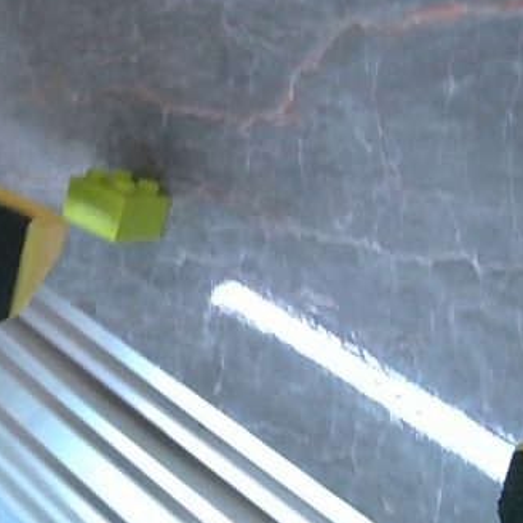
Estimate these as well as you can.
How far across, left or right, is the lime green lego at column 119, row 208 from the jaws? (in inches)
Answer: Left 1.8 in
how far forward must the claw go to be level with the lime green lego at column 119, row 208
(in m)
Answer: Around 0.163 m
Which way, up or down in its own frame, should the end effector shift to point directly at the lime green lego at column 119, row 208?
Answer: Down
